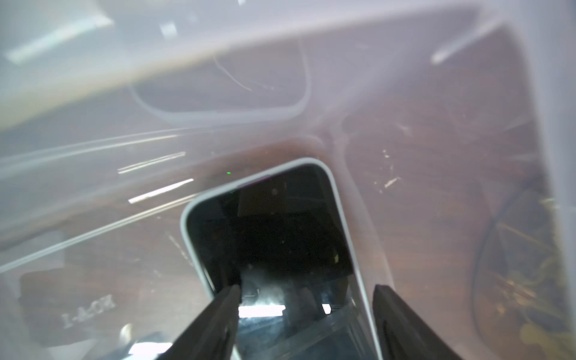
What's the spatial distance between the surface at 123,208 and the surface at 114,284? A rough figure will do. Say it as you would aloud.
Four centimetres.
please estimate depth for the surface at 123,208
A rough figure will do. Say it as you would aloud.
Nine centimetres.
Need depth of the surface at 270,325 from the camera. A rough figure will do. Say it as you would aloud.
Eleven centimetres.
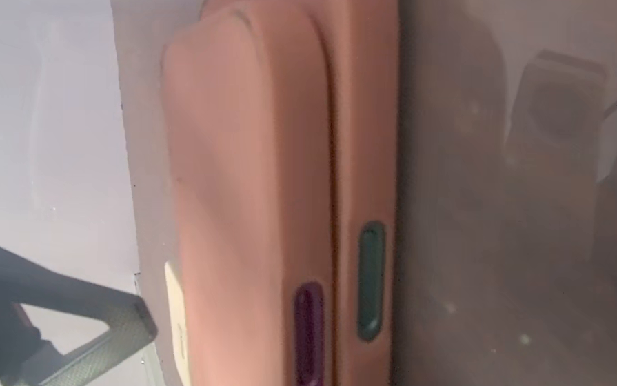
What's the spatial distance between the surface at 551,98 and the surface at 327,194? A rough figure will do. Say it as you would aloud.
Three centimetres.
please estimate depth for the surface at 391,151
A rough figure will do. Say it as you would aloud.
Eight centimetres.
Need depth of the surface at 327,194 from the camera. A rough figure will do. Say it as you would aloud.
Eight centimetres.
